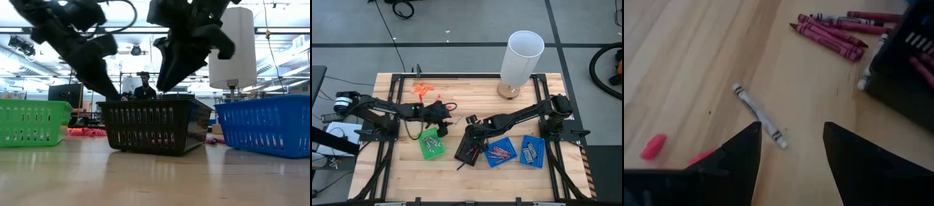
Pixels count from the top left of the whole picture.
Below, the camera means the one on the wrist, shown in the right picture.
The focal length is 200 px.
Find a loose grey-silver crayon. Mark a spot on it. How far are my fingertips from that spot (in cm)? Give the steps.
Where the fingertips would meet: pixel (794, 131), depth ≈ 11.0 cm
Loose grey-silver crayon: pixel (759, 115), depth ≈ 19.9 cm
Forward = object depth - fingertip depth = 19.9 - 11.0 = 8.9 cm
Right of the fingertips ≈ -2.6 cm
Down from the fingertips ≈ -0.1 cm
Straight-line distance = √(forward² + right² + down²) = √(8.9² + (-2.6)² + (-0.1)²) = 9.3 cm
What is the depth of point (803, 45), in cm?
23.8
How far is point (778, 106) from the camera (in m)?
0.205
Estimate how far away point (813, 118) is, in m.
0.201
